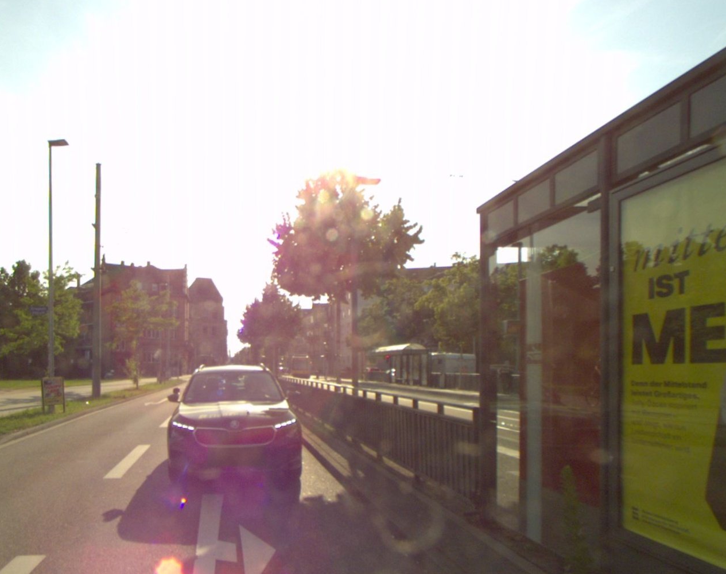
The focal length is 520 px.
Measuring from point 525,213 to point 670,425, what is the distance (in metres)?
1.73

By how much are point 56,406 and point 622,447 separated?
15888mm

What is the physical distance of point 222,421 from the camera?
6.06 metres

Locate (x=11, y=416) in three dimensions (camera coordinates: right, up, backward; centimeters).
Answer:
(-1076, -383, -1362)

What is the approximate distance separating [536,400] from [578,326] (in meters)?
0.64

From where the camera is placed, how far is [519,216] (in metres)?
4.13

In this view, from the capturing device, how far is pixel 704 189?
2.70m

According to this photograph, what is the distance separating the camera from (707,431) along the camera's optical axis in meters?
2.58

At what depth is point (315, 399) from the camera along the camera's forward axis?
12.1m

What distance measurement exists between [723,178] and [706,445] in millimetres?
1083

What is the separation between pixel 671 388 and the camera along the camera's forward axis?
9.15 ft

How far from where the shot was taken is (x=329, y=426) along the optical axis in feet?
34.3

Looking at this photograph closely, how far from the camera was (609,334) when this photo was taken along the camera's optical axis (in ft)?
10.4

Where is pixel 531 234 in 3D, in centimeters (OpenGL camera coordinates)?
(103, 31, -396)

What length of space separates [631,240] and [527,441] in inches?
57.9

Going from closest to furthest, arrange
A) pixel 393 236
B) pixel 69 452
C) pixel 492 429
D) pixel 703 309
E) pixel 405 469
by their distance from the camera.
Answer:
pixel 703 309
pixel 492 429
pixel 405 469
pixel 69 452
pixel 393 236

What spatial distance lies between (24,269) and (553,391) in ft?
192

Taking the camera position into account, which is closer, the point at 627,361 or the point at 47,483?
the point at 627,361

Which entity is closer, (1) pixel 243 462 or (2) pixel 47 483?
(1) pixel 243 462

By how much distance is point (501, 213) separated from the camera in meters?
4.29

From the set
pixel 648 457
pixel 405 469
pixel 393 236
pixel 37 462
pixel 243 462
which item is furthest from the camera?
pixel 393 236

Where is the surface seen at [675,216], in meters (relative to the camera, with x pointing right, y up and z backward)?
(1.33, 0.28, -2.89)

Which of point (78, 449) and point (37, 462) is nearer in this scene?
point (37, 462)
